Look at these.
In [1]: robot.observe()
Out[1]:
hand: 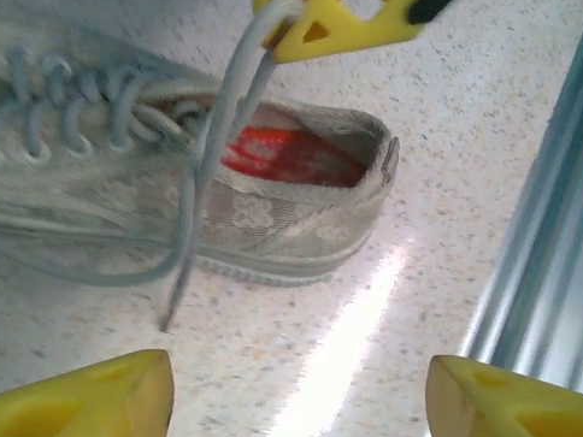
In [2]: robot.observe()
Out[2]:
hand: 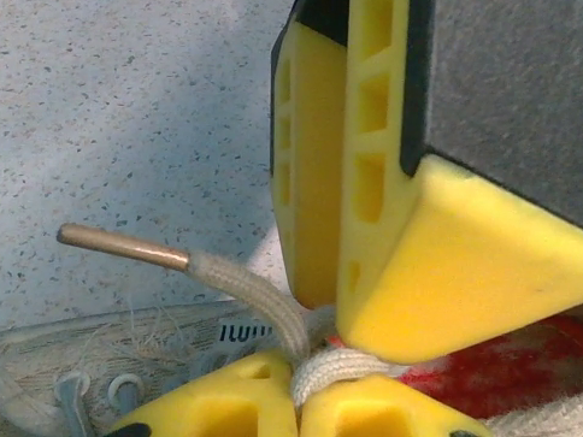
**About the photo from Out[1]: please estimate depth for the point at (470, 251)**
11.3 inches

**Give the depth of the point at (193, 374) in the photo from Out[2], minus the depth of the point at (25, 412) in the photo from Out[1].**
2.2 inches

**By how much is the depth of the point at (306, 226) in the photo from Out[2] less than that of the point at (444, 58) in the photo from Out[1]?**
8.3 inches

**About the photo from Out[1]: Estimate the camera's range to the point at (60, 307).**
8.0 inches

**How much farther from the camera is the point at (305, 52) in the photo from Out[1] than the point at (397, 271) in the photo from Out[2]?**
1.9 inches

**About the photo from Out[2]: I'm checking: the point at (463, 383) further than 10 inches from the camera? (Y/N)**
N

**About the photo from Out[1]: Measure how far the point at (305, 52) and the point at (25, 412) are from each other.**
3.5 inches

